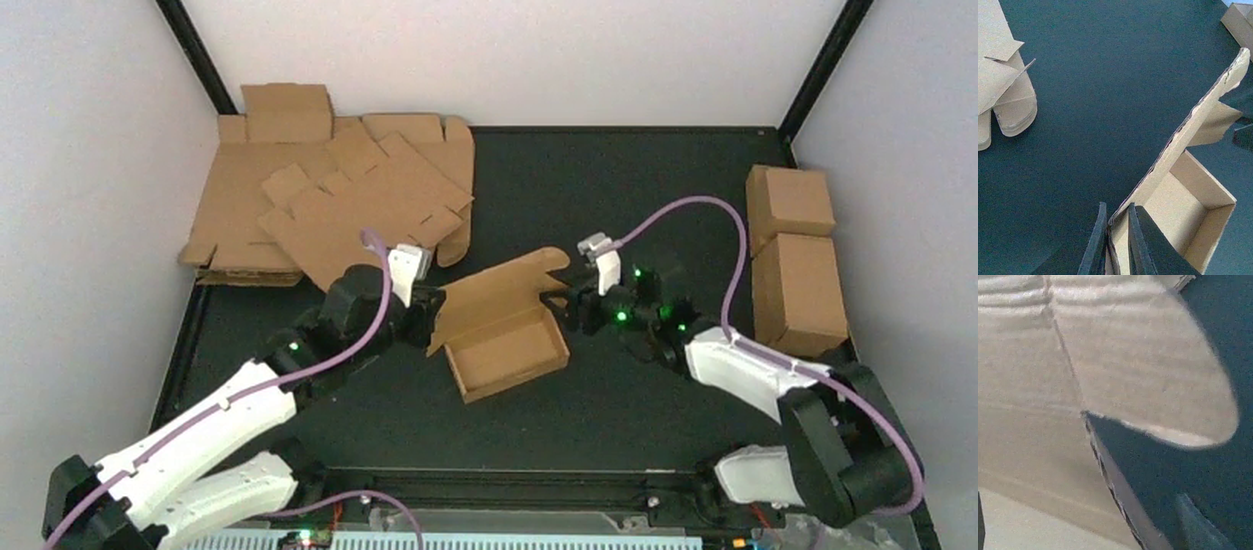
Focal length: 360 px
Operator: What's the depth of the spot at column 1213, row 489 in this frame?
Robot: ~21.7 centimetres
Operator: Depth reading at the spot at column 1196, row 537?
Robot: ~8.7 centimetres
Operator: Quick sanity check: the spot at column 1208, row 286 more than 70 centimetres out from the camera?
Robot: no
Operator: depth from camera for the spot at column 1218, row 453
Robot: ~22.7 centimetres
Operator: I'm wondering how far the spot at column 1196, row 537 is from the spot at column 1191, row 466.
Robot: ~14.4 centimetres
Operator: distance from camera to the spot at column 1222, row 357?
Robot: ~26.3 centimetres
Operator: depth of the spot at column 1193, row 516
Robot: ~8.7 centimetres
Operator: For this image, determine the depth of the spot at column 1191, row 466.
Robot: ~22.8 centimetres
